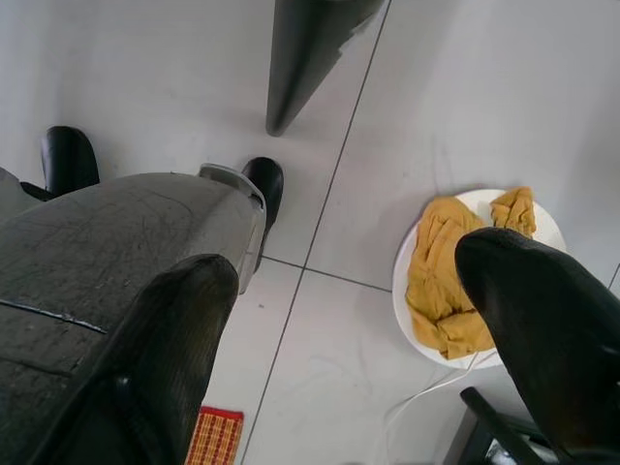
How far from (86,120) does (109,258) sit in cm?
56.4

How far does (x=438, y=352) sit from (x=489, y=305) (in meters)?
0.61

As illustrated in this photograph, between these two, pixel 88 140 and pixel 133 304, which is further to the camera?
pixel 88 140

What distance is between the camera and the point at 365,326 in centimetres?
68.3

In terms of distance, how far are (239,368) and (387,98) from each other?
51.4cm

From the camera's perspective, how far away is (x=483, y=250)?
3.62 inches

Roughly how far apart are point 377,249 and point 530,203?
242 millimetres

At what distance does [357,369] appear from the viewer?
2.301 feet

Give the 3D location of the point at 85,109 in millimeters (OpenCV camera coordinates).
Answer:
(-329, -172, 570)

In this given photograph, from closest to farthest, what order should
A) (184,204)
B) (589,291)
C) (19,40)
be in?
1. (589,291)
2. (184,204)
3. (19,40)

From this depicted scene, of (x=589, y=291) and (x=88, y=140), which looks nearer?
(x=589, y=291)

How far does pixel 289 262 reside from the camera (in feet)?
2.13

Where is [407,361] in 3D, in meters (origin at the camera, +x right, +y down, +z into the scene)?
(0.177, 0.244, 0.707)

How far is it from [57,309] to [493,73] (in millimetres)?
694

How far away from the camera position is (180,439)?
70 millimetres

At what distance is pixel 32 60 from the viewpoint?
547mm

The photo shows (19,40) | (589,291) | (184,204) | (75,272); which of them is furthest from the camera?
(19,40)

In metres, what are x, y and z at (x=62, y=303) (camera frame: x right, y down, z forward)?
(-0.058, 0.018, 0.091)

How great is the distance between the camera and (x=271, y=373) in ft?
2.25

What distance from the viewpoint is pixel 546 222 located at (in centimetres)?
61.9

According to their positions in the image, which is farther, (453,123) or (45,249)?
(453,123)

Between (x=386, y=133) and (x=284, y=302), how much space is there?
0.33 meters

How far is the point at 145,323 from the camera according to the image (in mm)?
65
